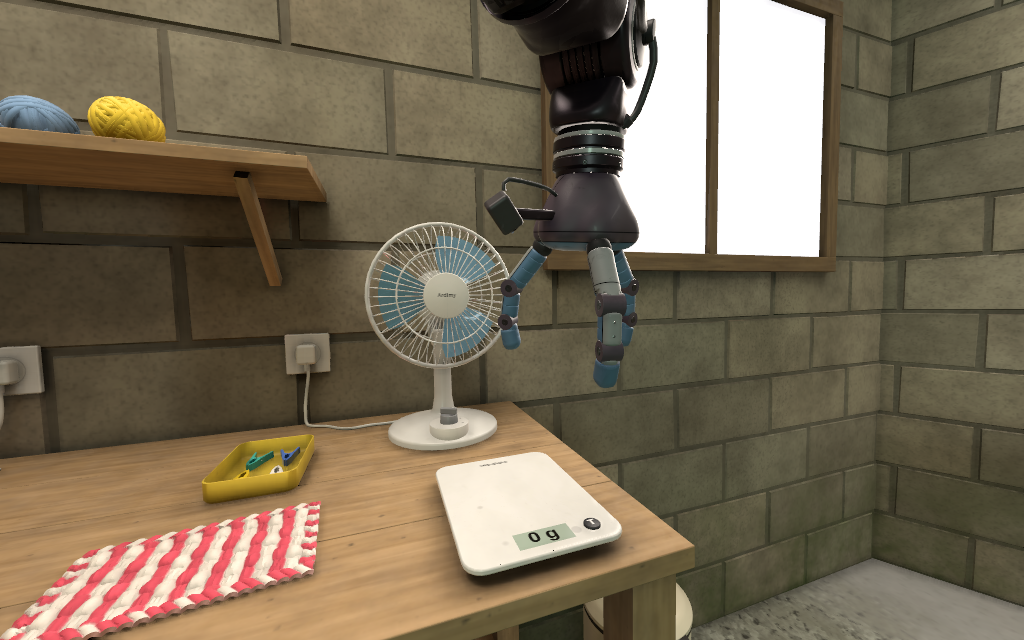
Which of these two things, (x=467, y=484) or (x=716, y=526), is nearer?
(x=467, y=484)

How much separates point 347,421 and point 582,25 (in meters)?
0.80

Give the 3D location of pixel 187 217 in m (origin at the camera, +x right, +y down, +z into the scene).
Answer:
(-0.627, -0.198, 0.714)

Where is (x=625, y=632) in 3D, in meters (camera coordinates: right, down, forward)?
(0.119, 0.327, 0.386)

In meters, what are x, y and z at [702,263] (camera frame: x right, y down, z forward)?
(0.564, -0.167, 1.093)

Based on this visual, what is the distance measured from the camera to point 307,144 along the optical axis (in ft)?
2.54

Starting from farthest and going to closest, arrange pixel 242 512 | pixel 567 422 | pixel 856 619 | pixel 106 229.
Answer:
pixel 856 619
pixel 567 422
pixel 106 229
pixel 242 512

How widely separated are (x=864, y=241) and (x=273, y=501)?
6.347ft

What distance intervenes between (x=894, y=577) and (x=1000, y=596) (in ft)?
0.91

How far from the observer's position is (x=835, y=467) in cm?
139.1

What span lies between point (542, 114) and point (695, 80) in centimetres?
52.1

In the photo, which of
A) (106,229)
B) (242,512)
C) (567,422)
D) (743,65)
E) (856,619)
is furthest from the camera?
(856,619)

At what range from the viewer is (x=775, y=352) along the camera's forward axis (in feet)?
4.11

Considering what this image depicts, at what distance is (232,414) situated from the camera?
0.75m

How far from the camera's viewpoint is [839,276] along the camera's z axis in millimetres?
1343

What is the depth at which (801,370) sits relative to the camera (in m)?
1.31

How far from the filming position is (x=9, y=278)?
0.64 m

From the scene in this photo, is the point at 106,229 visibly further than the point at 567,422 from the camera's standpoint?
No

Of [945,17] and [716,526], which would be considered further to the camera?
[945,17]

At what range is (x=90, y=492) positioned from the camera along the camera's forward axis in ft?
1.69

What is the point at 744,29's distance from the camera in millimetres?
1135

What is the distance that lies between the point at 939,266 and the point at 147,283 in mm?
2322

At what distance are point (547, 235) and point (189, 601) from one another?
0.43 meters
